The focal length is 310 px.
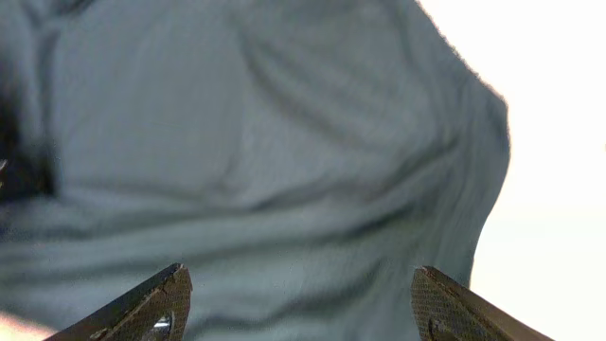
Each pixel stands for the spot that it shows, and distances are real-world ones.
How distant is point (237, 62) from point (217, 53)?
22 millimetres

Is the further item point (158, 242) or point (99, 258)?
point (99, 258)

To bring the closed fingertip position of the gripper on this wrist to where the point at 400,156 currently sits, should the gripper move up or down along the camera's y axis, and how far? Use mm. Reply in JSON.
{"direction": "up", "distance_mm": 44}

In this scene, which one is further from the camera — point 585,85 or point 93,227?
point 93,227

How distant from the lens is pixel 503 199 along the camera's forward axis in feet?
0.692

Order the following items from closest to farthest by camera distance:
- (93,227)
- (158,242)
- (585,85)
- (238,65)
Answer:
(585,85) → (238,65) → (158,242) → (93,227)

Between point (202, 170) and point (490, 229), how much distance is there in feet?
0.786

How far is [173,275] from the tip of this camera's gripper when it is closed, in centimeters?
3.7

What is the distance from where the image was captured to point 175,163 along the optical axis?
0.961 ft

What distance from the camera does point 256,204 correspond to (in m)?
0.270

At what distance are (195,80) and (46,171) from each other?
22.2 centimetres

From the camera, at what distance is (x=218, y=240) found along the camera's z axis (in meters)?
0.285

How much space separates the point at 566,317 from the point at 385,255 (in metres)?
0.122

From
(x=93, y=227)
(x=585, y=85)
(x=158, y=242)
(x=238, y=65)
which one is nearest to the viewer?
(x=585, y=85)

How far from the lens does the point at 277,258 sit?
0.877 ft

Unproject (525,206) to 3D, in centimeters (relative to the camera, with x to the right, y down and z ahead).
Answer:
(15.4, 2.5, 20.7)

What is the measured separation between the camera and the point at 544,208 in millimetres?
204

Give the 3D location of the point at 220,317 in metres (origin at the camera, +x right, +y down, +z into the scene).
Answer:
(-0.076, 0.141, 0.290)

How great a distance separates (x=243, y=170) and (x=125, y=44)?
178 millimetres

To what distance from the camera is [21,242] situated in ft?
1.161

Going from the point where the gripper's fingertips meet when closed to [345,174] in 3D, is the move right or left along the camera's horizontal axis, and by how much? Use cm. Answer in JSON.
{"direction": "right", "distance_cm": 3.6}

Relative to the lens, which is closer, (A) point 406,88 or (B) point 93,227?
(A) point 406,88

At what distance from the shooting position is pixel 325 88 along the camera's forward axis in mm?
244

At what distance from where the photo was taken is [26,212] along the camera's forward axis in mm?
349

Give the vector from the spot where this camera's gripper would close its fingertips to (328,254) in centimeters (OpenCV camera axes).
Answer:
(2.3, 3.5, 15.8)

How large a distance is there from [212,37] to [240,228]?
17.2 cm

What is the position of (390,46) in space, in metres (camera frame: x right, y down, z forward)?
(0.067, -0.091, 0.226)
